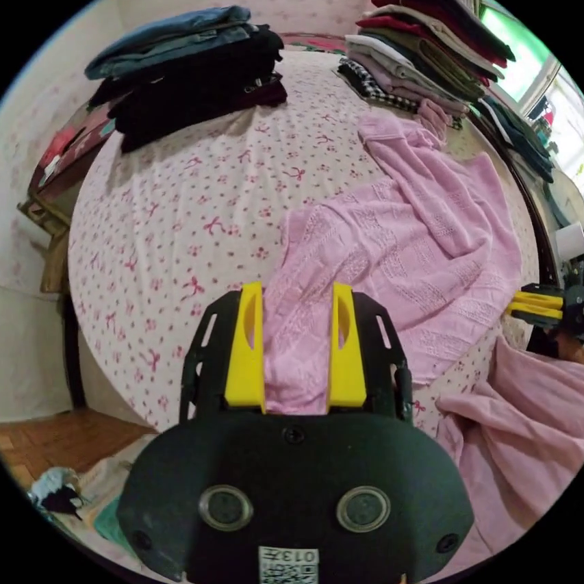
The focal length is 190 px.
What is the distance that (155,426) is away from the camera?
0.682 feet

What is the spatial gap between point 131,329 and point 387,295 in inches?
14.94

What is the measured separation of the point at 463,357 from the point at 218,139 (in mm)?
617

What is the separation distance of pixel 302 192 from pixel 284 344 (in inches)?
8.80

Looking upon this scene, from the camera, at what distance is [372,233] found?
10.18 inches

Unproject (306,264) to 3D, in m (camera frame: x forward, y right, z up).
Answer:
(0.244, 0.018, 0.035)

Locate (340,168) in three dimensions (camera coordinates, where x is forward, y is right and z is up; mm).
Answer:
(286, 83, 213)

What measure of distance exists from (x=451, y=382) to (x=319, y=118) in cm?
57.7

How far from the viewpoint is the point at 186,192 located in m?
0.28

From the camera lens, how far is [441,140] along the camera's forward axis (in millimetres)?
323

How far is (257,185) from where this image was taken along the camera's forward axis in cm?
28.0

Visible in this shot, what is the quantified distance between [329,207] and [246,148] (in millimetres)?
208

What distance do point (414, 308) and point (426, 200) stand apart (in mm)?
206

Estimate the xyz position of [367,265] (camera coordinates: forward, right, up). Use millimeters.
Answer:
(246, 102, 36)

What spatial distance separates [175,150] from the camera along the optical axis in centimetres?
30.2

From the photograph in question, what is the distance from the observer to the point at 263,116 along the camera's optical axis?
32.3cm

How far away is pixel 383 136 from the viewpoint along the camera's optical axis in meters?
0.28

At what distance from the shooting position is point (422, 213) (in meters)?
0.27
